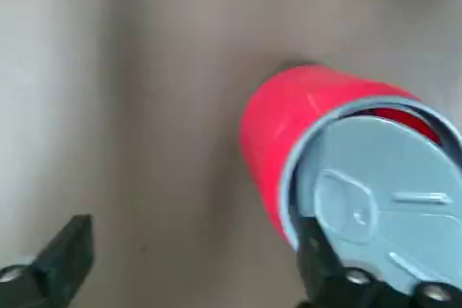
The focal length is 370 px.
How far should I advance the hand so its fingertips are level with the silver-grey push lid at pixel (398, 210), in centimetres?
15.6 cm more.

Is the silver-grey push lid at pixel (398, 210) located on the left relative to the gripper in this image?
No

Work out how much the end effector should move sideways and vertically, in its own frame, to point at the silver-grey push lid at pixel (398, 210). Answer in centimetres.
It's 16.0 cm right and 6.1 cm down.

